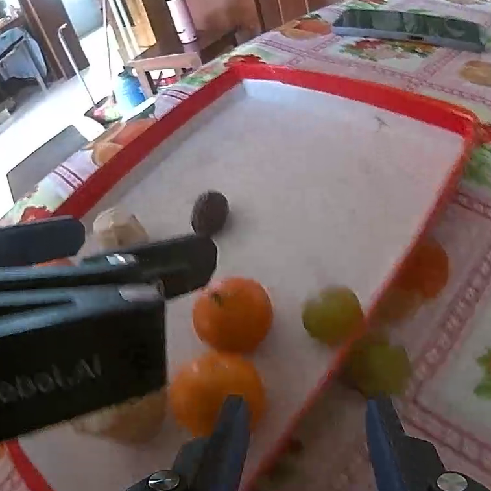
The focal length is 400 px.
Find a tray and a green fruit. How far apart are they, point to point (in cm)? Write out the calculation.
Tray: at (333, 171), depth ≈ 23.3 cm
Green fruit: at (333, 314), depth ≈ 16.2 cm
Difference in the image plane ≈ 8.5 cm
Depth difference = 23.3 − 16.2 = 7.1 cm
Total distance = √(difference in the image plane² + depth difference²) = √(8.5² + 7.1²) = 11.1 cm
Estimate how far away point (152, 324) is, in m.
0.072
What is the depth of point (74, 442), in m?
0.162
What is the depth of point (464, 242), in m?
0.195
